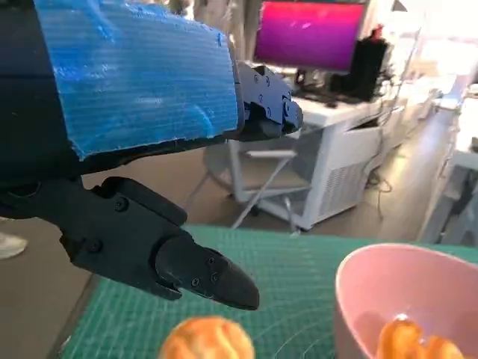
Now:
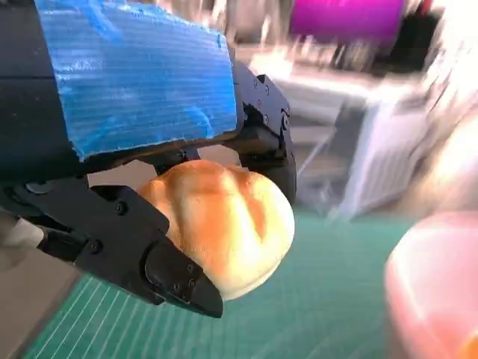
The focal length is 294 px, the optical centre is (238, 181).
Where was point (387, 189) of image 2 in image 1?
[342, 202]
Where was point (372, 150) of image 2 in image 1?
[329, 168]
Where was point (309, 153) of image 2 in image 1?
[273, 170]
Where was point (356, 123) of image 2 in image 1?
[315, 143]
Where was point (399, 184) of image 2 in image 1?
[353, 197]
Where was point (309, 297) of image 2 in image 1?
[277, 302]
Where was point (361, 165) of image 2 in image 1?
[319, 180]
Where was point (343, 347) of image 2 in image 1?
[304, 339]
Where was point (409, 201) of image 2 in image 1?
[362, 213]
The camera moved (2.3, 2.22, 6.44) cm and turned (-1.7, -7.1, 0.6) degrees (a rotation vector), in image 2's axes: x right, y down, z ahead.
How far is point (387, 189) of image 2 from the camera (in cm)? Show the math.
Same point in image 1: (342, 202)
Lens distortion: small
Corrected for the turn = (342, 202) rotated by (1.7, 7.1, -0.6) degrees = (385, 193)
Disparity in y = 193 − 189 = 4 px, too small to triangulate
Depth ≈ 155.9 cm
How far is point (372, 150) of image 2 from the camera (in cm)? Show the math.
Same point in image 1: (329, 168)
Lens distortion: small
Corrected for the turn = (329, 168) rotated by (1.7, 7.1, -0.6) degrees = (371, 157)
Disparity in y = 157 − 150 = 7 px, too small to triangulate
Depth ≈ 130.6 cm
